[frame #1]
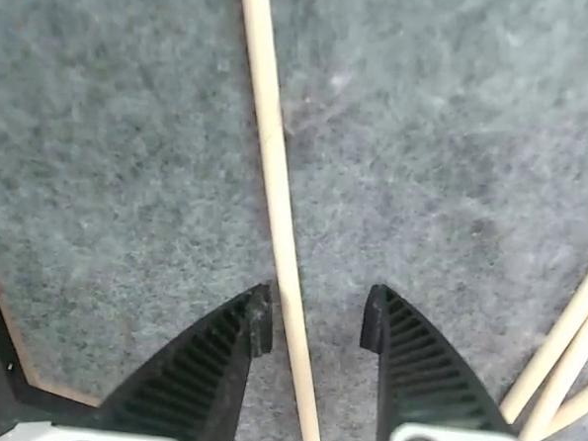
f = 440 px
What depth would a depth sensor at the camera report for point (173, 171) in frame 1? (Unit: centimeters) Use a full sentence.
Point (173, 171) in frame 1 has a depth from the camera of 11.4cm.
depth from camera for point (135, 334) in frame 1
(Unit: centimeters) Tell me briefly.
Point (135, 334) in frame 1 sits 13.1cm from the camera.
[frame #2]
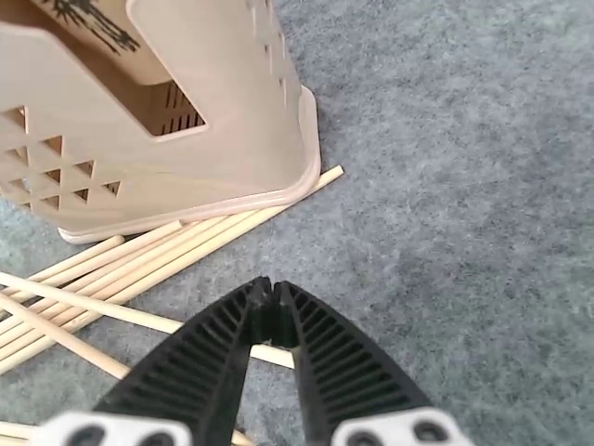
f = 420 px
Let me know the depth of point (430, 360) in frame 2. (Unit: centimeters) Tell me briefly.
The camera depth at point (430, 360) in frame 2 is 15.4cm.
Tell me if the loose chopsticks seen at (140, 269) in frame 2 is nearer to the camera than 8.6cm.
no
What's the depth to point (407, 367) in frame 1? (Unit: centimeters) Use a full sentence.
The photo places point (407, 367) in frame 1 at a depth of 9.4cm.
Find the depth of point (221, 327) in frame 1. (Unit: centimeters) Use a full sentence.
In camera coordinates, point (221, 327) in frame 1 has a depth of 10.7cm.
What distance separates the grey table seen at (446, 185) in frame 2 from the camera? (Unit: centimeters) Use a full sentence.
The distance from the camera to the grey table seen at (446, 185) in frame 2 is 18.0cm.
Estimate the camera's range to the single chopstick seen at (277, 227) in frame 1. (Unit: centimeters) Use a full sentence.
The z-distance from the camera to the single chopstick seen at (277, 227) in frame 1 is 11.7cm.
